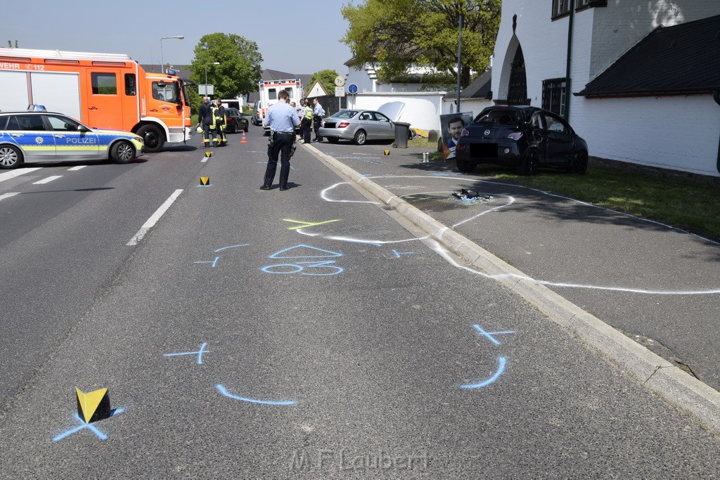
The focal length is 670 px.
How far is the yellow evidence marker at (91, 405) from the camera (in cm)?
356.8
